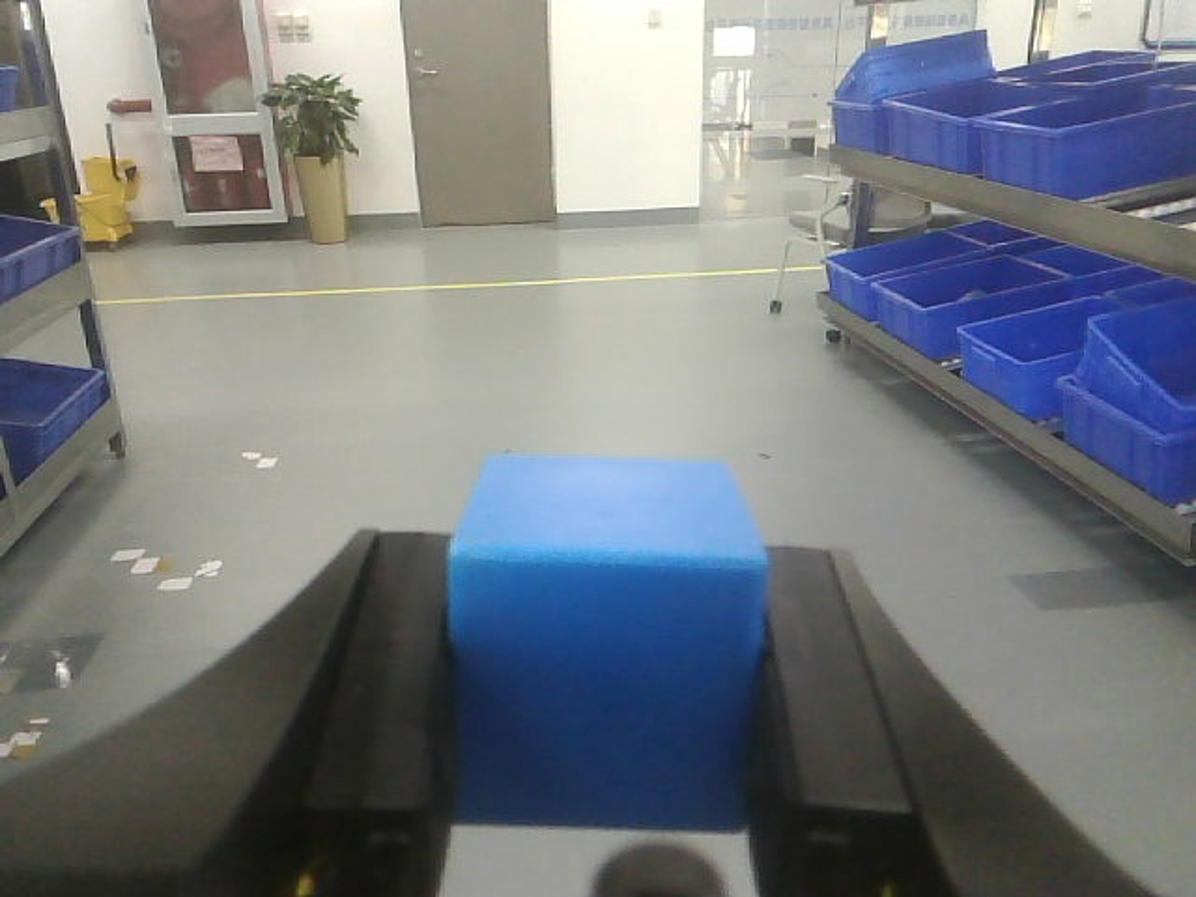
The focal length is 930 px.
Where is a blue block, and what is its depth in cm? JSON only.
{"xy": [608, 578], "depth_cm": 9.3}
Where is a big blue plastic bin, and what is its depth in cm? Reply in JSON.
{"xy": [1019, 363], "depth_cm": 215.8}
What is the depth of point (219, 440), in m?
2.78
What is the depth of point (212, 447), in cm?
273.9
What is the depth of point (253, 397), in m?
3.10
